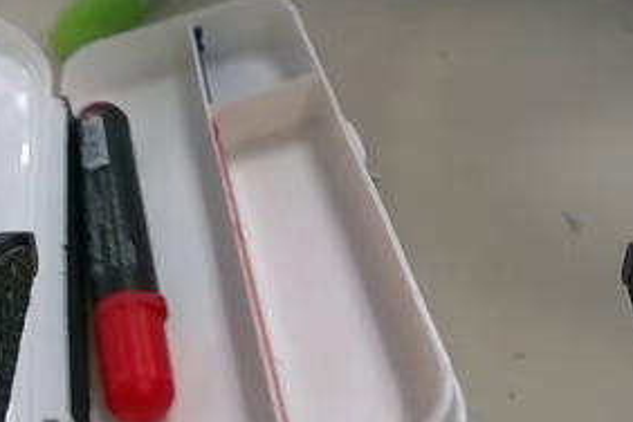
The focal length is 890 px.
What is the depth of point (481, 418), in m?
0.203
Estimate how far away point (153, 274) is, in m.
0.248
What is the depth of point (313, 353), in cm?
22.4
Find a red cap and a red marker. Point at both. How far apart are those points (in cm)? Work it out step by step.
Red cap: pixel (135, 367), depth: about 22.1 cm
Red marker: pixel (131, 310), depth: about 23.3 cm
Offset in the image plane: about 1.3 cm
Depth offset = 23.3 - 22.1 = 1.2 cm
Total distance = sqrt(offset in the image plane^2 + depth offset^2) = sqrt(1.3^2 + 1.2^2) = 1.8 cm
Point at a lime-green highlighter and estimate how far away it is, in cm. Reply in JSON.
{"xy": [117, 5], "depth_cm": 36.9}
